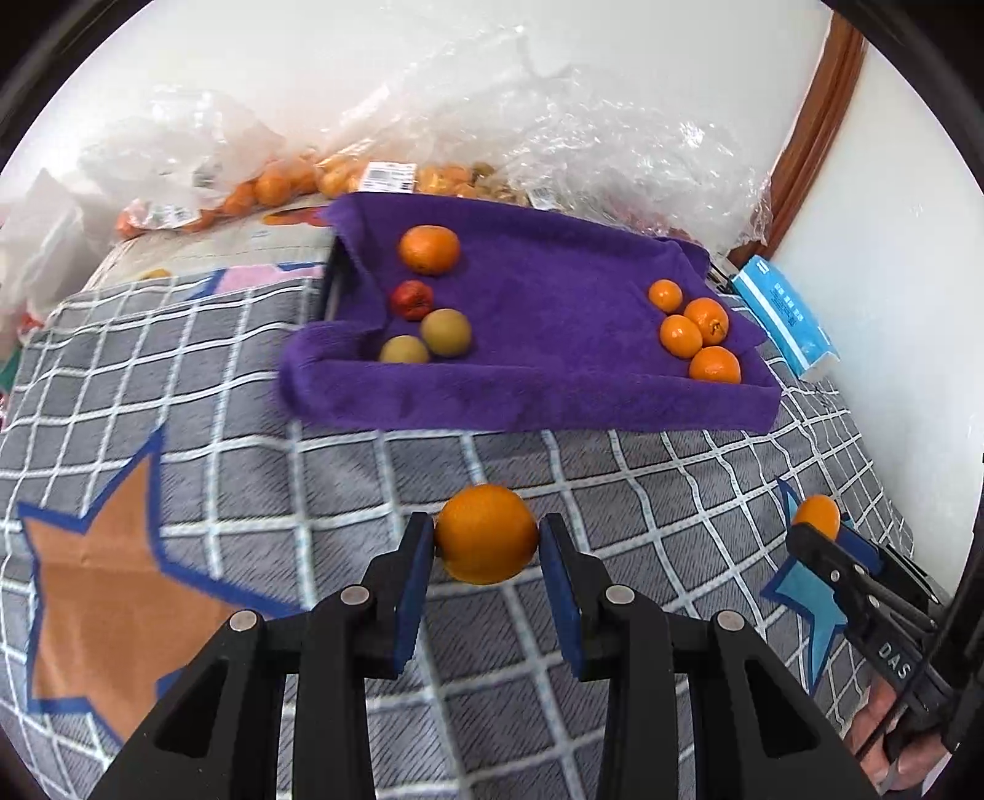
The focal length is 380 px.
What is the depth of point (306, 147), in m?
0.300
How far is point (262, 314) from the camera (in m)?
0.197
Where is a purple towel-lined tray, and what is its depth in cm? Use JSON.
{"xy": [529, 407], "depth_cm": 18.0}
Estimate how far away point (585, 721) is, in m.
0.112
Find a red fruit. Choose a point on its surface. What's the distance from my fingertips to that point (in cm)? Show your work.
Where the fingertips would meet: at (483, 525), depth ≈ 13.1 cm
Red fruit: at (412, 300), depth ≈ 20.9 cm
Forward = object depth − fingertip depth = 20.9 − 13.1 = 7.8 cm
Right of the fingertips ≈ -4.1 cm
Down from the fingertips ≈ -10.8 cm
Distance = √(forward² + right² + down²) = √(7.8² + (-4.1)² + (-10.8)²) = 13.9 cm
